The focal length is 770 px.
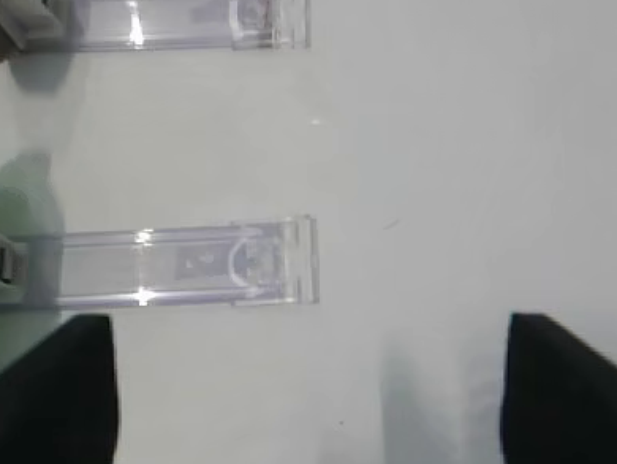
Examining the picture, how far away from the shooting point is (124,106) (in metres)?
0.366

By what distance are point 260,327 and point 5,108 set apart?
16.3cm

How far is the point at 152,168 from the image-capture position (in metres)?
0.356

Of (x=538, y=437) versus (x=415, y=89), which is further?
(x=415, y=89)

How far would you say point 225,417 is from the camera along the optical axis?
324mm

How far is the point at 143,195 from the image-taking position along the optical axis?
1.158ft

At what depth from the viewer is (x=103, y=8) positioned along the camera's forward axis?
381mm

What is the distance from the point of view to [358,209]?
1.135 ft

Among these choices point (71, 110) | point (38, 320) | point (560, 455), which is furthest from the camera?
point (71, 110)

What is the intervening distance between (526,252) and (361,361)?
8.6 centimetres

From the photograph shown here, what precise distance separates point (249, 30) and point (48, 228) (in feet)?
0.436

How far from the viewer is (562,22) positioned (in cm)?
36.6

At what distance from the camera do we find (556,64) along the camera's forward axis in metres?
0.361

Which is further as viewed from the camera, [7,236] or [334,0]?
[334,0]

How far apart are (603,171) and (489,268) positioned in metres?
0.069

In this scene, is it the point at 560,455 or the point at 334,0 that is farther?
the point at 334,0

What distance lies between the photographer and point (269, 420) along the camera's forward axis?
32.2 centimetres

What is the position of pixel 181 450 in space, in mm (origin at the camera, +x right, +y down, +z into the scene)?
(-52, 89, 321)

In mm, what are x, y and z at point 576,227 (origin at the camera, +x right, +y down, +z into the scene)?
(117, -2, 339)

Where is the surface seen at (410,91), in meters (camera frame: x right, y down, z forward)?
(0.048, -0.066, 0.361)

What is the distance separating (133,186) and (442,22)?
16.6 centimetres

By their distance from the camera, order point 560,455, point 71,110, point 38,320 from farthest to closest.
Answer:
point 71,110, point 38,320, point 560,455

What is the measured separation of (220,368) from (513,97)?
0.593 ft
